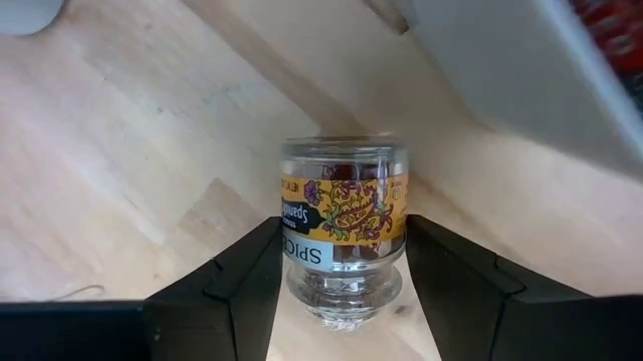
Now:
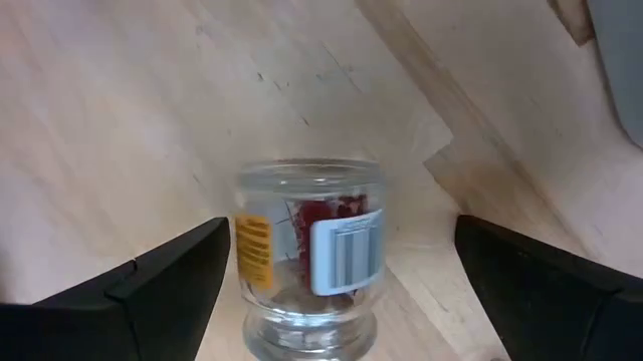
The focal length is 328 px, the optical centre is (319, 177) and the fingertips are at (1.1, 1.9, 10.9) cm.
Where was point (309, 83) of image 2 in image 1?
[200, 107]
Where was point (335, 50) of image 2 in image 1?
[213, 77]
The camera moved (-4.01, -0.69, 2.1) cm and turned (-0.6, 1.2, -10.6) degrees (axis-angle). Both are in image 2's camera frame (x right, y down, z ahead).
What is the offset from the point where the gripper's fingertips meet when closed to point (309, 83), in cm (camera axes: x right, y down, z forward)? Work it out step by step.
In image 1: (200, 107)
Lens distortion: small
Without the rotation = (200, 107) rotated by (0.6, -1.2, 10.6) degrees = (207, 81)
Disparity in x = 207 - 309 = -102 px
Pixels from centre = 207 - 319 = -112 px
Depth = (focal length · move right - pixels from centre · move ahead) / disparity = (328 · (-4.01) - (-112) · 2.1) / (-102) = (-1315.28 - (-235.2)) / (-102) = -1080.08 / (-102) = 10.6 cm
Right of the camera = (x - centre x) · depth / focal length = (309 - 319) · 10.6 / 328 = -0.3 cm
Down from the camera = (y - centre y) · depth / focal length = (83 - 177) · 10.6 / 328 = -3.0 cm
Offset = (right, down, depth) - fingertips = (-0.3, -3.0, 10.6) - (1.1, 1.9, 10.9) = (-1.4, -4.9, -0.3) cm
Would the fingertips close on that exact spot? no
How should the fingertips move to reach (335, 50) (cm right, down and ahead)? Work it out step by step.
In image 1: (213, 77)
Lens distortion: small
Without the rotation = (213, 77) rotated by (0.6, -1.2, 10.6) degrees = (226, 54)
Disparity in x = 226 - 335 = -109 px
Pixels from centre = 226 - 319 = -93 px
Depth = (focal length · move right - pixels from centre · move ahead) / disparity = (328 · (-4.01) - (-93) · 2.1) / (-109) = (-1315.28 - (-195.3)) / (-109) = -1119.98 / (-109) = 10.3 cm
Right of the camera = (x - centre x) · depth / focal length = (335 - 319) · 10.3 / 328 = 0.5 cm
Down from the camera = (y - centre y) · depth / focal length = (50 - 177) · 10.3 / 328 = -4.0 cm
Offset = (right, down, depth) - fingertips = (0.5, -4.0, 10.3) - (1.1, 1.9, 10.9) = (-0.6, -5.9, -0.6) cm
Would the fingertips close on that exact spot? no
